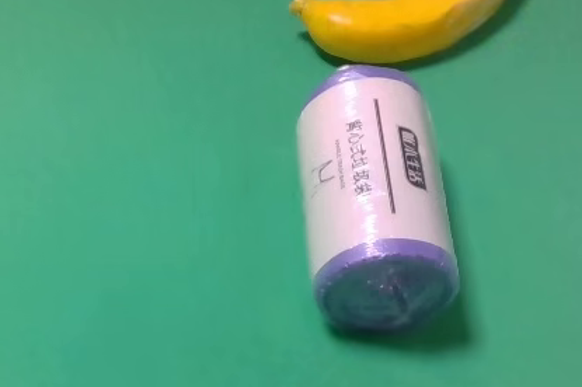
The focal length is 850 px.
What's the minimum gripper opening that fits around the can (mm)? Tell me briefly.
Looks like 61 mm.
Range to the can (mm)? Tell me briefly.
Depth: 367 mm.
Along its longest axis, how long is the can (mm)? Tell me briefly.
Around 131 mm long.
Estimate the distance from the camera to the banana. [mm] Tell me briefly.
Somewhere near 479 mm.
